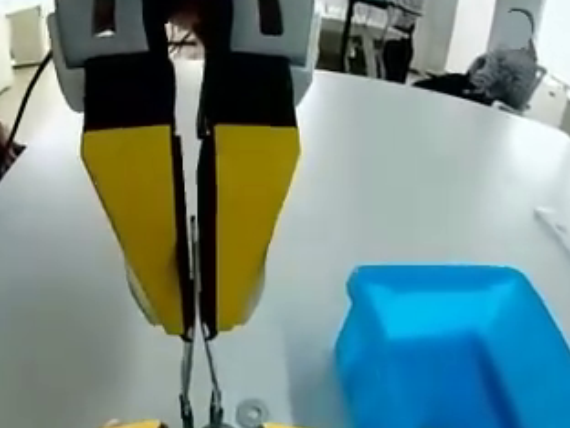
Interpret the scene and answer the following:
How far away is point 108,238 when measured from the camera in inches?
9.52

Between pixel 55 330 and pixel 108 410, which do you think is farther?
pixel 55 330

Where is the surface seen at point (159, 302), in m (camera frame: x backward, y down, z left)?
(-0.077, 0.019, 0.026)

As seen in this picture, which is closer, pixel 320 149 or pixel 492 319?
pixel 492 319

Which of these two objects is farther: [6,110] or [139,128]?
[6,110]

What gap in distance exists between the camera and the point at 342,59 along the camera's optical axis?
1.973 m

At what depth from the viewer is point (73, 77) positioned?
8.2cm

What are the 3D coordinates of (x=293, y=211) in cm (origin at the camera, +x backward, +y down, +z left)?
(-30.3, -0.2, -0.7)

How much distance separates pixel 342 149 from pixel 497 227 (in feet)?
0.609

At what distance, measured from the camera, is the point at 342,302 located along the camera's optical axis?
0.760 ft

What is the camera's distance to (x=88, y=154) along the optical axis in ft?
0.248

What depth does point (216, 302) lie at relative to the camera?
0.081m

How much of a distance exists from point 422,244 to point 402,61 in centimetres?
239.0

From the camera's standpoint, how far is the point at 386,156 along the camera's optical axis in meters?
0.425

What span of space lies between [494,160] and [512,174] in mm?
40

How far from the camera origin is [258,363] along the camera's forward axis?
0.185 metres

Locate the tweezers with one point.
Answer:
(187, 410)

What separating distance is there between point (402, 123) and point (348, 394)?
1.476ft

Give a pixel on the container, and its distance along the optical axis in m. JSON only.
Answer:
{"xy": [541, 353], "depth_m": 0.170}
